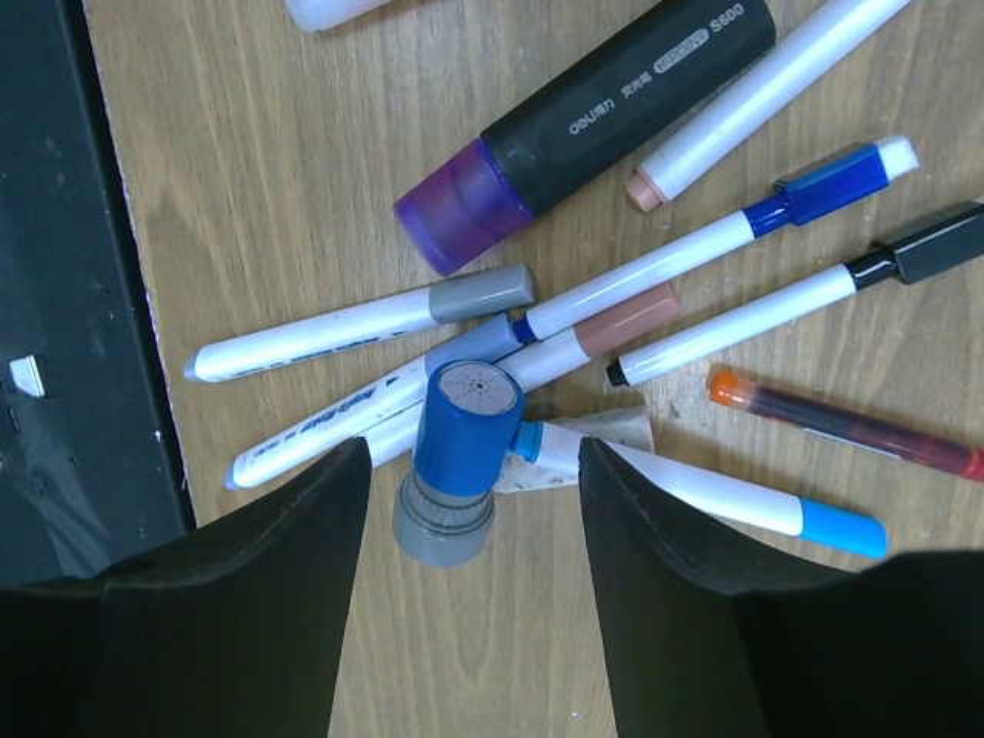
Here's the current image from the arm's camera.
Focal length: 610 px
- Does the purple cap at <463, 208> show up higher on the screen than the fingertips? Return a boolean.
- True.
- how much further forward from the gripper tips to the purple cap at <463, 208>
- Moving straight along its axis, the tool tip reaches the level of the purple cap at <463, 208> after 5.9 cm.
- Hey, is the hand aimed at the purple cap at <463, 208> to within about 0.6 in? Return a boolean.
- false
